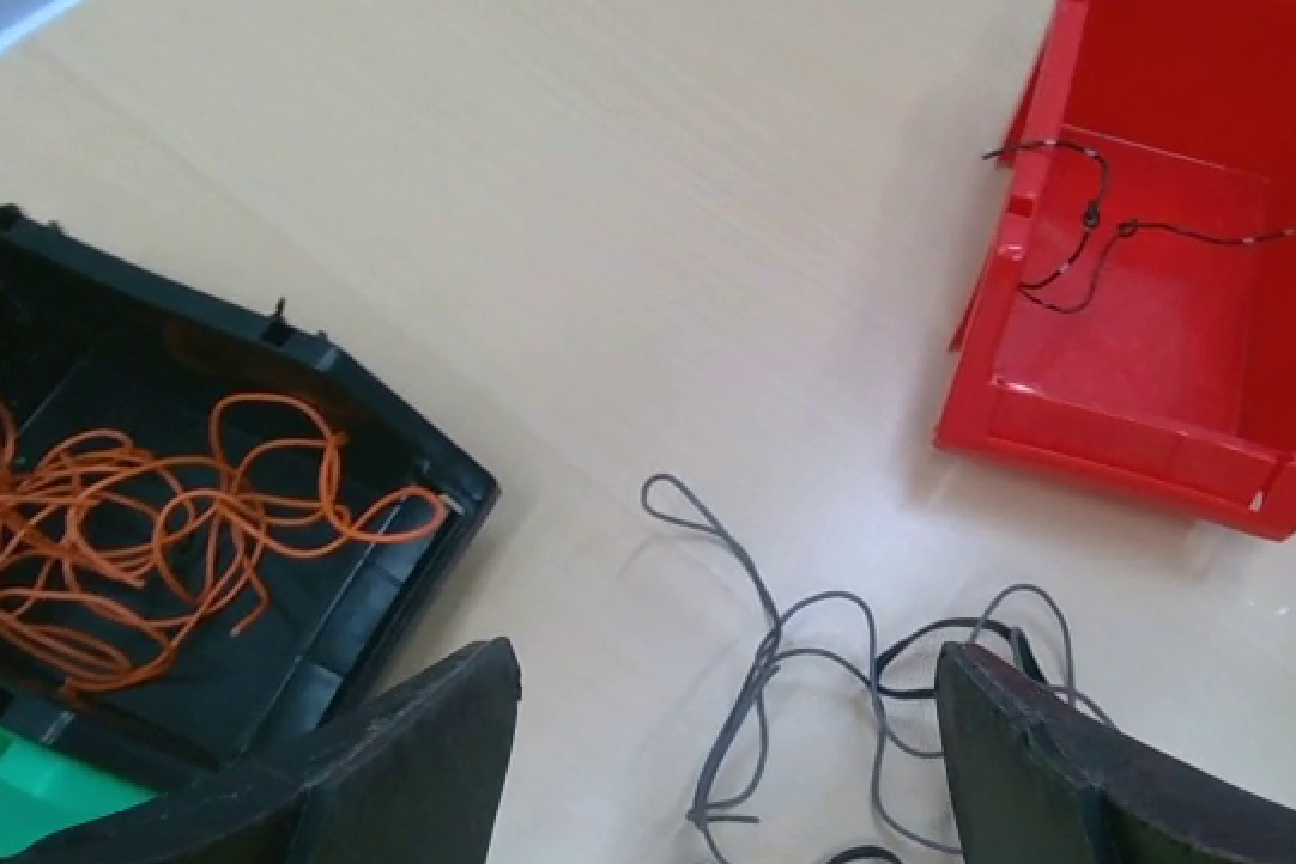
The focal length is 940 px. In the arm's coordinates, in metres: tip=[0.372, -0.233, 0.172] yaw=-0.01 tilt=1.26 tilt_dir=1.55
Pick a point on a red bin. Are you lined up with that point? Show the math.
Red bin: pixel (1246, 99)
Where the gripper would land if lowered straight down: (736, 788)
Offset right in the image ≈ 0.190 m
Offset up in the image ≈ 0.242 m
Image right, in the arm's axes = (cos(yaw), sin(yaw)) = (cos(-0.01), sin(-0.01)) = (1.000, -0.010)
Image up, in the arm's axes = (-sin(yaw), cos(yaw)) = (0.010, 1.000)
Move = offset right × image right + offset up × image up = 0.190 × (1.000, -0.010) + 0.242 × (0.010, 1.000) = (0.192, 0.240) m
New position = tip + move = (0.372, -0.233) + (0.192, 0.240) = (0.564, 0.007) m
Distance to move = √(0.192² + 0.240²) = 0.307 m
Lined up (within 0.02 m)? 0.307 ≥ 0.02, so no
